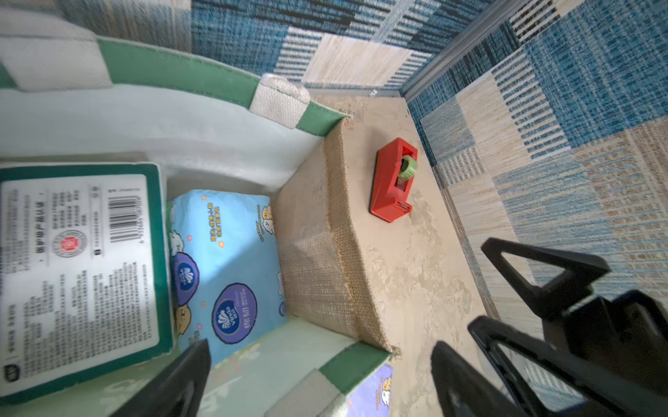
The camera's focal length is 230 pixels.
Is it correct to say that the light blue pack at (224, 259) sits nearer to the camera than the red tape dispenser at (392, 181)?
=> yes
Suppose an object were set at the exact midpoint of the red tape dispenser at (392, 181) and the green-and-white pack at (79, 259). Would it show up right of the red tape dispenser at (392, 181) in the image?
=> no
A person stands in front of the camera, facing it. Which of their hands, left or right, is nearer to the light blue pack at (224, 259)?
=> right
As the wrist camera sees it, which direction, left or right, brings the gripper toward contact with the green-and-white pack at (79, 259)?
=> left
To help a person at the camera spot the light blue pack at (224, 259), should I tell them it's right or left of the red tape dispenser at (392, 181)?
=> left
Once the picture is rotated 180 degrees, which would have the smaller top-origin y pixel value, the light blue pack at (224, 259) or the red tape dispenser at (392, 181)?
=> the light blue pack
